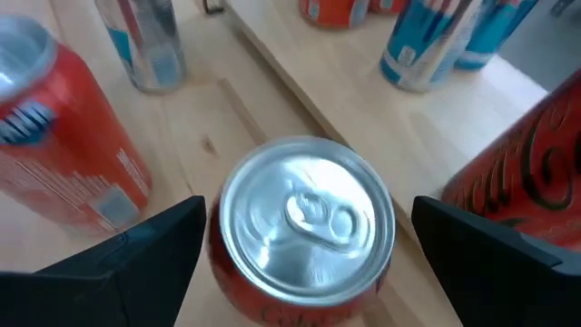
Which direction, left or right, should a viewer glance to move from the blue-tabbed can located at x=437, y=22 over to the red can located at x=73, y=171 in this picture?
Left
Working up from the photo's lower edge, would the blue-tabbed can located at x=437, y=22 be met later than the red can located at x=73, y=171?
Yes
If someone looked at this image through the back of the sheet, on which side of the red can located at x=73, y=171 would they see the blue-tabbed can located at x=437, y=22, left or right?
Left
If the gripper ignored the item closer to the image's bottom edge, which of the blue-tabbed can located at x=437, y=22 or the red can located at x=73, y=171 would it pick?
The blue-tabbed can
